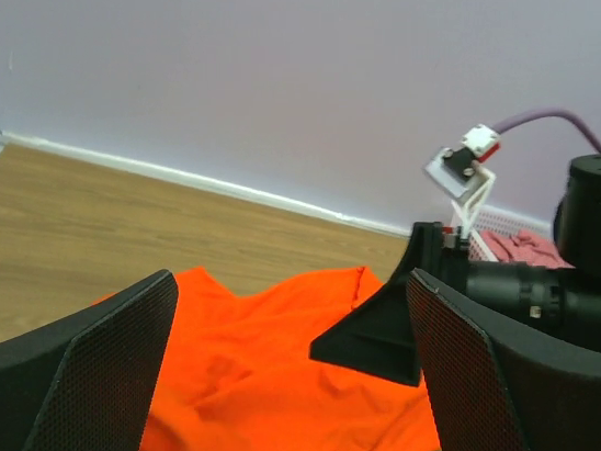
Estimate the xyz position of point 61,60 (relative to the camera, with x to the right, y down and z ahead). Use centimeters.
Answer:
(-34.3, -23.7, 61.8)

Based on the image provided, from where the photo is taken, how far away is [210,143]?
73.2 cm

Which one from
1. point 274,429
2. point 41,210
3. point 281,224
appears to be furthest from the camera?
point 281,224

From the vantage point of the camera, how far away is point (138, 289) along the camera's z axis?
0.122 m

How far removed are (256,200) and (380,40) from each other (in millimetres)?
337

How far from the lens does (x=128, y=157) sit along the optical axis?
0.727 m

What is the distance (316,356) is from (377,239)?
56.3cm

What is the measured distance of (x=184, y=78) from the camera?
0.659m

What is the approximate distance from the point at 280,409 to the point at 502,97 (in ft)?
2.113

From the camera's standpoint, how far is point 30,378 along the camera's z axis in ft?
0.240

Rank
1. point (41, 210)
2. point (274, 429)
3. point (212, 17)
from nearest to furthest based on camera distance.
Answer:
point (274, 429), point (41, 210), point (212, 17)

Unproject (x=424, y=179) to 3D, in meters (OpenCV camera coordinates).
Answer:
(0.247, -0.091, 0.847)

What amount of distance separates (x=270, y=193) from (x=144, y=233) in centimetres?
27.5

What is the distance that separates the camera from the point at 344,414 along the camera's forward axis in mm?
494

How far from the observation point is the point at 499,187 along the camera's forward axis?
89.1cm

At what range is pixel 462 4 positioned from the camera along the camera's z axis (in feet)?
2.120

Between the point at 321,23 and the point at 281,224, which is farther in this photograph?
the point at 281,224

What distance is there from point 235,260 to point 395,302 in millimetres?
389

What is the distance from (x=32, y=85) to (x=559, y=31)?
832 millimetres

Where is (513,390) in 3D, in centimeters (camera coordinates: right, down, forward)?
(3.7, 2.9, 7.4)

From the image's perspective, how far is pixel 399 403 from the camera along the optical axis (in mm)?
533

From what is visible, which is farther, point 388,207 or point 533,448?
point 388,207

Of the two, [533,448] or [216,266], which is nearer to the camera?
[533,448]
